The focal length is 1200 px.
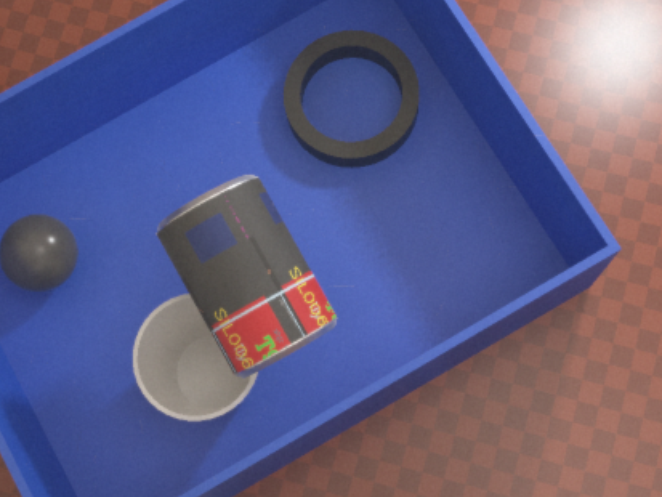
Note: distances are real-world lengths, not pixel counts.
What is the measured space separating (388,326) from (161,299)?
16.9cm

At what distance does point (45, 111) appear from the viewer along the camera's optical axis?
0.844 m

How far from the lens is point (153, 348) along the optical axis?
815 mm

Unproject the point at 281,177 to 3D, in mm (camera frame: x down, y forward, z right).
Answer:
(-54, 899, -37)

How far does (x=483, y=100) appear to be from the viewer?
84.5cm

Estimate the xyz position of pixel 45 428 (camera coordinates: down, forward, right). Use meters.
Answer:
(0.131, 0.863, -0.207)

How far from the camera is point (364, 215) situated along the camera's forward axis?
0.889 meters

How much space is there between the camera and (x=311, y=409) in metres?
0.858

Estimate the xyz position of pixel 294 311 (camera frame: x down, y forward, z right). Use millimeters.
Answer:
(38, 720, -22)

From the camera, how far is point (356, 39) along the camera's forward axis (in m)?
0.897

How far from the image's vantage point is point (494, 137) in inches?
34.26

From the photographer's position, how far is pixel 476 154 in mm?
896

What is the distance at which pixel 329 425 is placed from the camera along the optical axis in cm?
77.0
